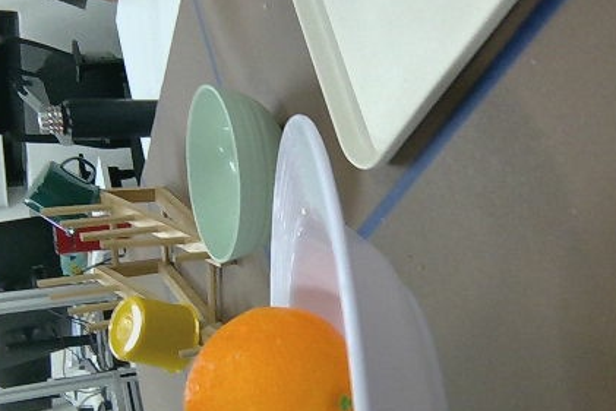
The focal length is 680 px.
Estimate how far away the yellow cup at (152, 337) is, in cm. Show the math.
Real size ≈ 7.0 cm
Edges: (148, 363), (160, 300)
Size in the image = √((160 − 148)² + (363 − 300)²) = 64 px
Depth = focal length × real size ÷ size in the image = 680 × 7.0 ÷ 64 = 74.4 cm
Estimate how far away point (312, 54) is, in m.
0.48
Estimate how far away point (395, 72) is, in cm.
41.1
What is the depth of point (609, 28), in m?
0.26
